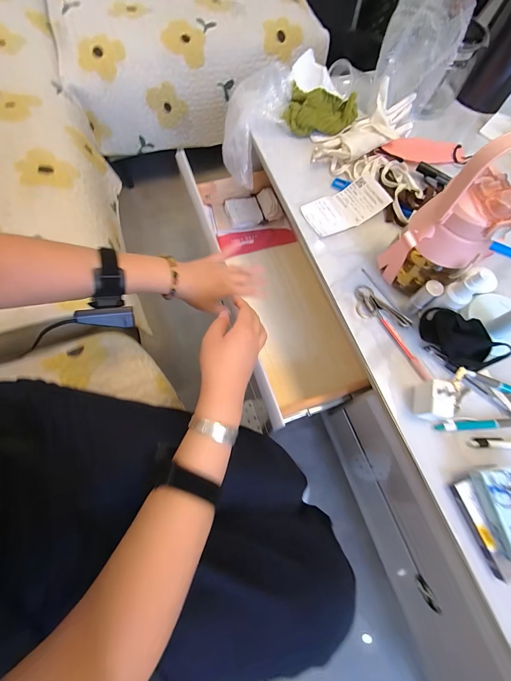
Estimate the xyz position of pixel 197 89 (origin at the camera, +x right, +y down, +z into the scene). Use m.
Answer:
(-0.189, -0.822, 0.961)

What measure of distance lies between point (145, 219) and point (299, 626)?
4.247 feet

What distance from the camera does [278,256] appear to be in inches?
29.53

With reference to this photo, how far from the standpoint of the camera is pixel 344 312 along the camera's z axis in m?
0.462

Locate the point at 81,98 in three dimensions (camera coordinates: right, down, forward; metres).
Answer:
(-0.536, -0.744, 0.903)

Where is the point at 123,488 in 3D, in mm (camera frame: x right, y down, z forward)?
(-169, 190, 376)

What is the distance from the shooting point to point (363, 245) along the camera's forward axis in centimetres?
50.7

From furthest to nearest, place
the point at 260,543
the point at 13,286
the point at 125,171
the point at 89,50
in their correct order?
the point at 125,171, the point at 89,50, the point at 260,543, the point at 13,286

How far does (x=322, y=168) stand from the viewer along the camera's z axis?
0.573 m

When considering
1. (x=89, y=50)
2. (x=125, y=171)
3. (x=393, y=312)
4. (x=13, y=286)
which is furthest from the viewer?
(x=125, y=171)

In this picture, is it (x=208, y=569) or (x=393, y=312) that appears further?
(x=393, y=312)

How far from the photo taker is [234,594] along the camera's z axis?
300 millimetres

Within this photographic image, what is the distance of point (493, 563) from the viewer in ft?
1.121

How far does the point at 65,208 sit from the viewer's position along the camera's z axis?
68.9 centimetres

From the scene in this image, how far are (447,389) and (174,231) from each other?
1139 mm

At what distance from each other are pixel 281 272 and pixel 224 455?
549 millimetres

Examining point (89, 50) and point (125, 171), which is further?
point (125, 171)

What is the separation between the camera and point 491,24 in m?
0.576

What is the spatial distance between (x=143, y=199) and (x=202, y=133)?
0.336m

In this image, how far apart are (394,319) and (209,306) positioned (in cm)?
28.6

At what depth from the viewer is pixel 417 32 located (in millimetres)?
520

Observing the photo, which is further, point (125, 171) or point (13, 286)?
point (125, 171)

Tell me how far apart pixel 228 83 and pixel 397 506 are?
1350 mm
